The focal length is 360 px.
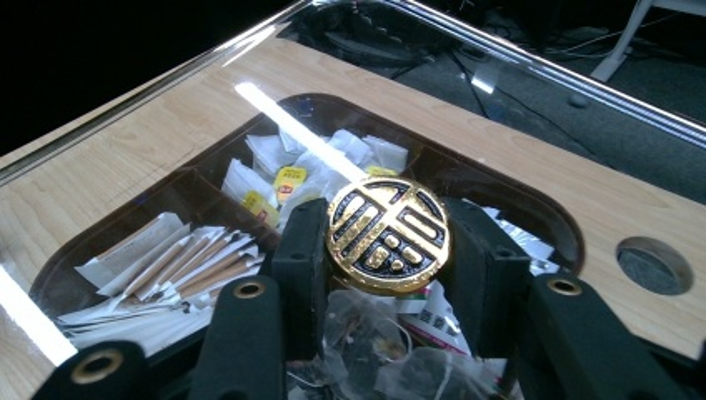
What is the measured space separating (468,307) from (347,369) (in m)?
0.130

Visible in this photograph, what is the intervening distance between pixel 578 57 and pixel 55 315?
6.380 feet

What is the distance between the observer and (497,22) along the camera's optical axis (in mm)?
1840

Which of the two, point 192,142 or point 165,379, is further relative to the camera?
point 192,142

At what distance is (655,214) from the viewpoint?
0.978ft

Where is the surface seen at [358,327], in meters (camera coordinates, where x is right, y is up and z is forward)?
(0.003, -0.068, 0.192)

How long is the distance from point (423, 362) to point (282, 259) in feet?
0.453

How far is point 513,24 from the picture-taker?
1776 mm

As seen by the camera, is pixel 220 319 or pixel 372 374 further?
pixel 372 374

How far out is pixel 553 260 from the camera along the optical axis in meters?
0.230

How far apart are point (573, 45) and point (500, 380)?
1908 millimetres

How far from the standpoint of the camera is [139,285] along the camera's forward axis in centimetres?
23.2

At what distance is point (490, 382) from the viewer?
17.4 centimetres

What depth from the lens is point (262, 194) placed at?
0.266 metres

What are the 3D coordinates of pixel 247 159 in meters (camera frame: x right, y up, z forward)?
(-0.085, 0.033, 0.294)

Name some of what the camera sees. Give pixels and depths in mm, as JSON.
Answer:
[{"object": "round gold-and-black knob", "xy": [387, 234], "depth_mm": 88}]

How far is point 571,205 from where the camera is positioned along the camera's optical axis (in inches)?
12.09

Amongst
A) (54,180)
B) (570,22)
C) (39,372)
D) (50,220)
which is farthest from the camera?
(570,22)
